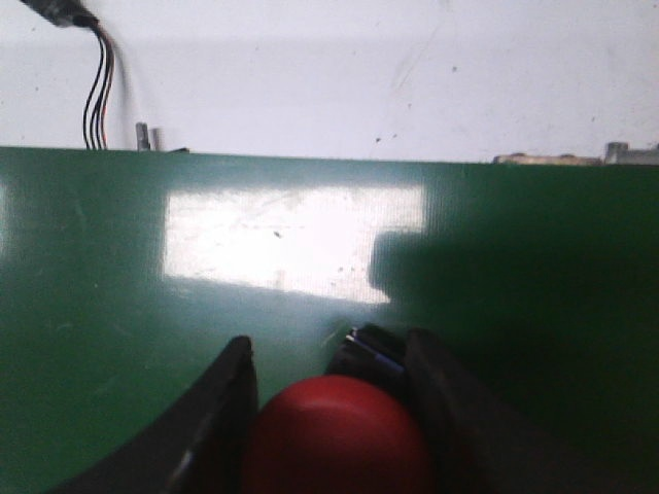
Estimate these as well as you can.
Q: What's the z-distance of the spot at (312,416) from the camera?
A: The spot at (312,416) has a depth from the camera of 9.4 centimetres.
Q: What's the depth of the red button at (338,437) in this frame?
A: The estimated depth of the red button at (338,437) from the camera is 9.1 centimetres.
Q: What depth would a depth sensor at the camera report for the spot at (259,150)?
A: The camera is separated from the spot at (259,150) by 26.2 centimetres.
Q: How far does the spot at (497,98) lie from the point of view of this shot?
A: Looking through the camera, the spot at (497,98) is about 24.1 centimetres away.
